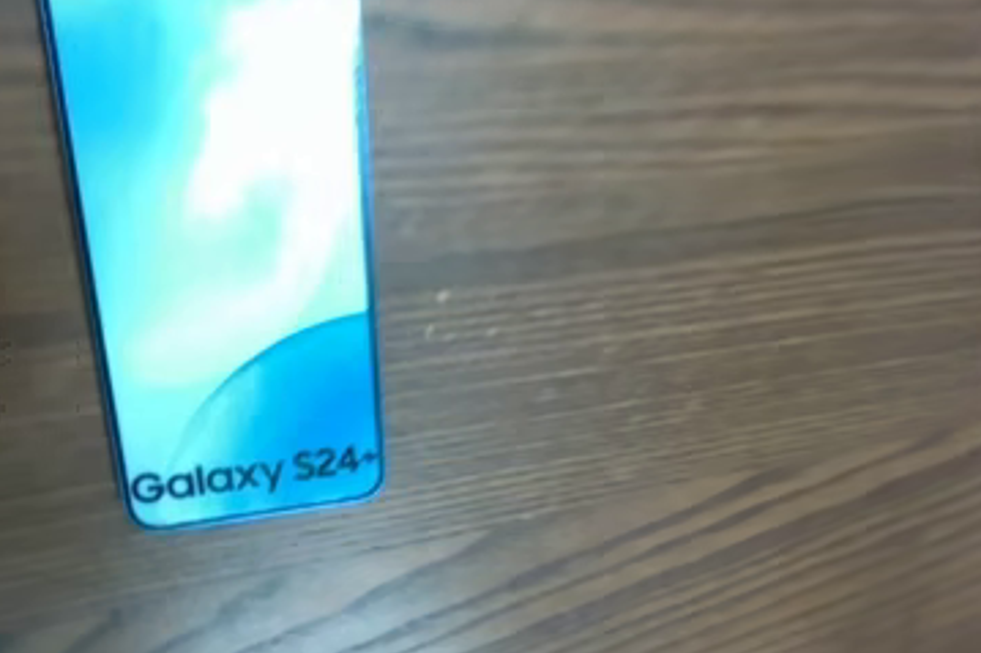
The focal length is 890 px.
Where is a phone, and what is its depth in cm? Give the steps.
Position in the image: (200, 25)
Edges: (81, 232), (368, 215)
Apparent size = √((368 - 81)² + (232 - 215)²) = 288 px
Physical size ≈ 7.4 cm
Distance from the camera = focal length × physical size / apparent size = 890 × 7.4 / 288 = 22.9 cm
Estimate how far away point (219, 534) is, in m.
0.267
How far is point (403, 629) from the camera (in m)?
0.297
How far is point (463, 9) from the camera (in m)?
0.240
